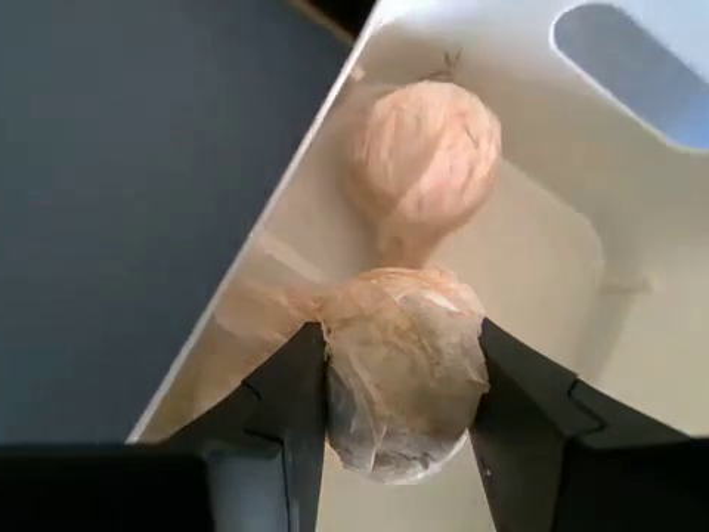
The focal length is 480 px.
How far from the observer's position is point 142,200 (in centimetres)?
14.5

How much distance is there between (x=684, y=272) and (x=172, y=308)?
163 millimetres

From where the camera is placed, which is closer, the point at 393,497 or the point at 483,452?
the point at 483,452

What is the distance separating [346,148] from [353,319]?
0.09 meters

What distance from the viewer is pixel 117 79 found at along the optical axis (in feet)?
0.47

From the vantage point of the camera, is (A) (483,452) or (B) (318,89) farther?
(B) (318,89)

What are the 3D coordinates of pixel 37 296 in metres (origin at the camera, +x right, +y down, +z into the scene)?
(-0.093, 0.009, 0.135)

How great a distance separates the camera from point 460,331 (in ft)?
0.30

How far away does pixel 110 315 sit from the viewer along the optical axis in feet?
0.46

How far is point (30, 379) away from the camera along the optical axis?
5.27 inches

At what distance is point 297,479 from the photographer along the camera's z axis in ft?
0.23

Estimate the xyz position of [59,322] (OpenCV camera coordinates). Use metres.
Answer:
(-0.087, 0.017, 0.137)

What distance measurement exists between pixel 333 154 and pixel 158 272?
2.70 inches

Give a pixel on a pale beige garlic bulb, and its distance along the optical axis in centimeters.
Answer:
(424,148), 12.9 centimeters

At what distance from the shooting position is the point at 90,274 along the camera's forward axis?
14.0 cm

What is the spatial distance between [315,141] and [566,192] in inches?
3.67

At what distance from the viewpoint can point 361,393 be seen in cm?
8.9

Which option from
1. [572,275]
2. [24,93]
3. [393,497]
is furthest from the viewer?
[572,275]

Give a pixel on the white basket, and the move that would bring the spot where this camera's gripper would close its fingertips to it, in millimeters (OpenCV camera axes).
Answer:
(690, 266), offset (100, -18, 46)
